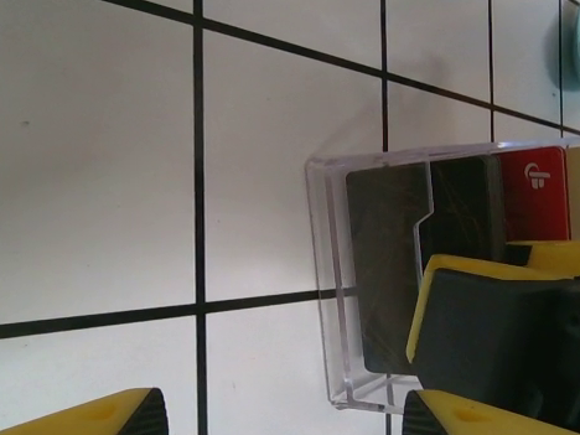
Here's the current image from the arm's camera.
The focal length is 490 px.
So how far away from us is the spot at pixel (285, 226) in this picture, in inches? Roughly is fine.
8 inches
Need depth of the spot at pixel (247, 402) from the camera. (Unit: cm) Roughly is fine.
18 centimeters
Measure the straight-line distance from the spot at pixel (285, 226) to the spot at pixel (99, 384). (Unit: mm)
88 millimeters
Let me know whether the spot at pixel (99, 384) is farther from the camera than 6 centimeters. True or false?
true
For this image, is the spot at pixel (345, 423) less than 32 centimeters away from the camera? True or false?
true
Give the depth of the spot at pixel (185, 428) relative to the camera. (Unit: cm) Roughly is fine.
16 centimeters
